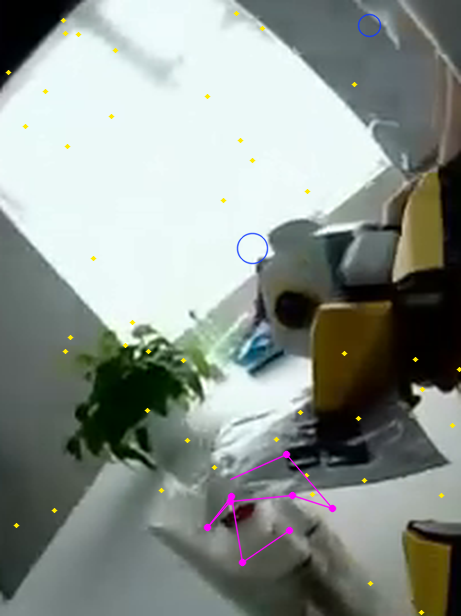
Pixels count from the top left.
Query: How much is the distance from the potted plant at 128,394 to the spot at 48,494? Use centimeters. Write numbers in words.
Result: Two hundred thirty-four centimetres.
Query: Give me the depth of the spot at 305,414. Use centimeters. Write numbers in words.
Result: Fourteen centimetres.
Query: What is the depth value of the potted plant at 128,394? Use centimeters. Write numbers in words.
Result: One hundred five centimetres.
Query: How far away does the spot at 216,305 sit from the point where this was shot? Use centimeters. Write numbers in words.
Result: Two hundred fifty-seven centimetres.
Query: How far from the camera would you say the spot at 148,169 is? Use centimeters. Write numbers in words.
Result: Two hundred forty-eight centimetres.
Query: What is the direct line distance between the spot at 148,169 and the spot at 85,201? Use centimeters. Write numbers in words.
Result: Forty centimetres.
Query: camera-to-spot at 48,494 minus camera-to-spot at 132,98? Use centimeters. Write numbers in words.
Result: Forty-nine centimetres.
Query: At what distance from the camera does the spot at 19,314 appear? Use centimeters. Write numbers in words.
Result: Two hundred seventy-two centimetres.
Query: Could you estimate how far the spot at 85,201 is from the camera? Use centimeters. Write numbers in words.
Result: Two hundred fifty-six centimetres.
